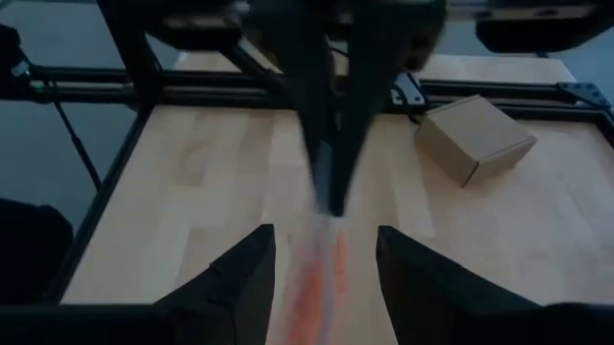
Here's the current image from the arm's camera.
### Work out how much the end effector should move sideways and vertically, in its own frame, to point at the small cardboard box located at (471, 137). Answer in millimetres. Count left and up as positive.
-227, -40

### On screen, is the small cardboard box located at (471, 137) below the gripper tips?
no

